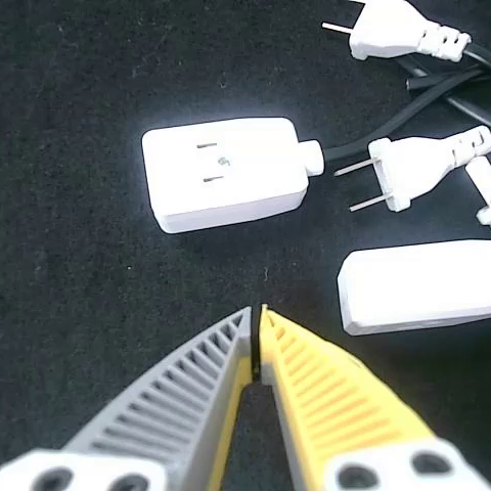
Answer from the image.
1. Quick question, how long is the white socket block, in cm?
About 6 cm.
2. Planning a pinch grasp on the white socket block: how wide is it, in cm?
About 3 cm.
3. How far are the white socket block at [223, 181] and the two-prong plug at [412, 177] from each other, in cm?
About 6 cm.
